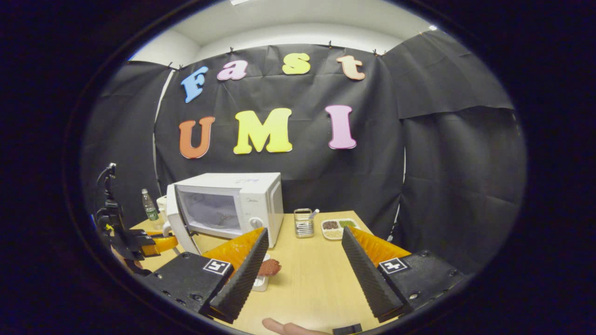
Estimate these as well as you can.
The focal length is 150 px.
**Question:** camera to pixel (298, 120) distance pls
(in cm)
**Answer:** 79.8 centimeters

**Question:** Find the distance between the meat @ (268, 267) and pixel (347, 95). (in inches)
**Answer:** 39.2 inches

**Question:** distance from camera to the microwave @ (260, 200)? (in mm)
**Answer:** 389 millimeters

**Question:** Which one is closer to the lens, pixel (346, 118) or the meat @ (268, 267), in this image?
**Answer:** the meat @ (268, 267)

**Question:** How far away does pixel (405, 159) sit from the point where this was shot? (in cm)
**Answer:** 79.0 centimeters

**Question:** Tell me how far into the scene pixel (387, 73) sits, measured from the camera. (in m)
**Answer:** 0.732 meters

